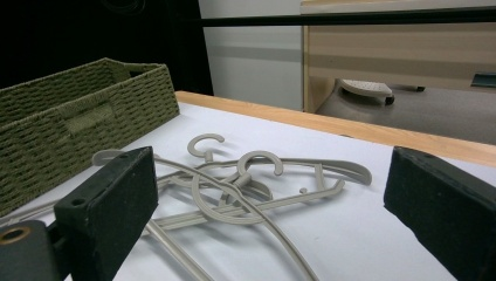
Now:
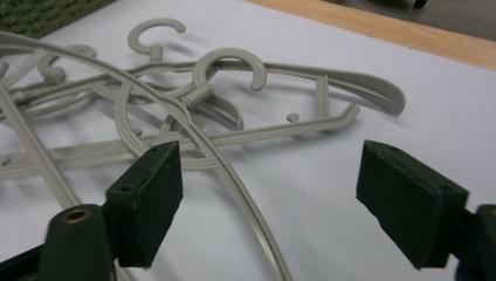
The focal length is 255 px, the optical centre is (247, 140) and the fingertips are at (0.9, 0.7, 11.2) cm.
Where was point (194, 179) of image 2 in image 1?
[244, 234]
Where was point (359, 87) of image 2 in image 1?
[342, 169]
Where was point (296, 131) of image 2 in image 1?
[306, 198]
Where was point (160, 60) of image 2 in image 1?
[212, 160]
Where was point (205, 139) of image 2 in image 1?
[252, 206]
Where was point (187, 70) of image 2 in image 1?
[232, 166]
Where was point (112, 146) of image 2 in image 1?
[187, 216]
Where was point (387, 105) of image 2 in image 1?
[362, 179]
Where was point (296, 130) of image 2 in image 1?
[306, 197]
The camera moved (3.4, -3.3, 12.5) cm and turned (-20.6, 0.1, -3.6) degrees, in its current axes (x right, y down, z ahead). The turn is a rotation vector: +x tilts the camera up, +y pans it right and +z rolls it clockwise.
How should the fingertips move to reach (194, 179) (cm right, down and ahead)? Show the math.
Same point in image 1: (244, 234)
Lens distortion: small
With the camera's turn undone = (244, 234) rotated by (20.6, -0.1, 3.6) degrees = (241, 138)
Disparity in x = 241 - 194 = 47 px
Pixels from centre = 241 - 247 = -6 px
Depth = (focal length * move right - pixels from centre * move ahead) / disparity = (255 * 3.4 - (-6) * 12.5) / 47 = (867 - (-75)) / 47 = 942 / 47 = 20.0 cm
Right of the camera = (x - centre x) * depth / focal length = (194 - 247) * 20.0 / 255 = -4.2 cm
Down from the camera = (y - centre y) * depth / focal length = (179 - 140) * 20.0 / 255 = 3.1 cm
From the fingertips = (right, down, depth) - fingertips = (-4.2, 3.1, 20.0) - (0.9, 0.7, 11.2) = (-5.1, 2.4, 8.8) cm
Between the fingers? no
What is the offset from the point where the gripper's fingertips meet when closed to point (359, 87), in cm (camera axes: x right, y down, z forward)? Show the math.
Same point in image 1: (342, 169)
Lens distortion: small
With the camera's turn undone = (342, 169) rotated by (20.6, -0.1, 3.6) degrees = (344, 82)
Disparity in x = 344 - 359 = -15 px
Pixels from centre = 344 - 247 = 97 px
Depth = (focal length * move right - pixels from centre * move ahead) / disparity = (255 * 3.4 - 97 * 12.5) / (-15) = (867 - 1212.5) / (-15) = -345.5 / (-15) = 23.0 cm
Right of the camera = (x - centre x) * depth / focal length = (359 - 247) * 23.0 / 255 = 10.1 cm
Down from the camera = (y - centre y) * depth / focal length = (87 - 140) * 23.0 / 255 = -4.8 cm
From the fingertips = (right, down, depth) - fingertips = (10.1, -4.8, 23.0) - (0.9, 0.7, 11.2) = (9.2, -5.5, 11.8) cm
Between the fingers? no
